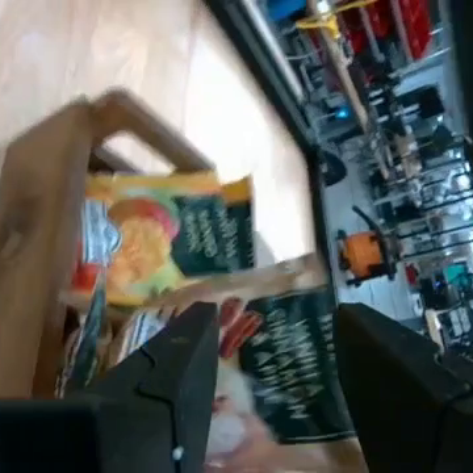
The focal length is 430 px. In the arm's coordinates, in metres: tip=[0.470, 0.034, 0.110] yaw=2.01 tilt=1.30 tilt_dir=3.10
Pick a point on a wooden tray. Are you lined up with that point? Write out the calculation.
Wooden tray: pixel (9, 352)
Going straight down, the gripper lands at: (102, 358)
Error right in the picture ≈ -0.019 m
Error up in the picture ≈ -0.001 m
Picture right, in the arm's axes = (cos(yaw), sin(yaw)) = (cos(2.01), sin(2.01)) = (-0.425, 0.905)
Picture up, in the arm's axes = (-sin(yaw), cos(yaw)) = (-0.905, -0.425)
Move = error right × picture right + error up × picture up = -0.019 × (-0.425, 0.905) + (-0.001) × (-0.905, -0.425) = (0.009, -0.017) m
New position = tip + move = (0.470, 0.034) + (0.009, -0.017) = (0.479, 0.017) m
Length of the move = √(0.009² + (-0.017)²) = 0.019 m
Lined up (within 0.02 m)? 0.019 < 0.02, so yes
